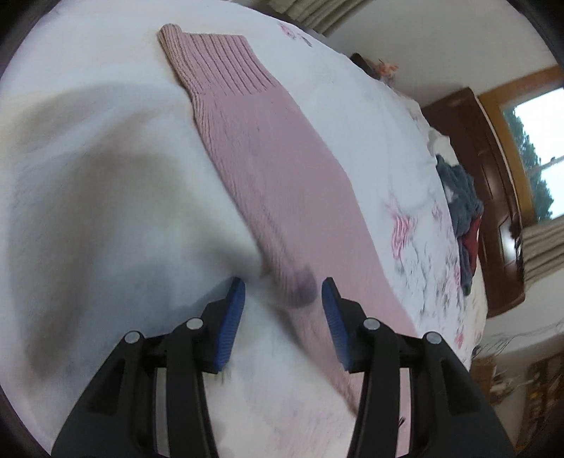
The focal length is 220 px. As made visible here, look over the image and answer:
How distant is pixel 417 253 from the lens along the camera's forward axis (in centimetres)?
33.5

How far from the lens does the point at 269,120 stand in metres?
0.145

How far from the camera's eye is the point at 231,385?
0.282 ft

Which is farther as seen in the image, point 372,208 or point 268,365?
point 372,208

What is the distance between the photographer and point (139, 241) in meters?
0.079

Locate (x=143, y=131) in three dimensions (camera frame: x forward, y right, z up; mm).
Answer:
(87, -73, 52)

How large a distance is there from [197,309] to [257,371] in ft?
0.155

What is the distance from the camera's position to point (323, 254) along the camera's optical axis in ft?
0.477

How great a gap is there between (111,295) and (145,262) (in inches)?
0.87

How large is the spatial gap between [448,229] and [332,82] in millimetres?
667

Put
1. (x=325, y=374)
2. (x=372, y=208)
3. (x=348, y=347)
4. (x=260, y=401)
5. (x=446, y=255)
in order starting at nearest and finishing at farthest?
(x=348, y=347), (x=260, y=401), (x=325, y=374), (x=372, y=208), (x=446, y=255)

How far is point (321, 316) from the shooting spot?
0.427 ft

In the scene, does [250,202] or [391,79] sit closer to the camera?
[250,202]

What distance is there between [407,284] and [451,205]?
2.393ft

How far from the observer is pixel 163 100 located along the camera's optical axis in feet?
0.316

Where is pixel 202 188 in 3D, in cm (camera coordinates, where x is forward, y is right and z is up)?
(10.4, -4.1, 2.2)

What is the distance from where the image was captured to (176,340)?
2.44 inches
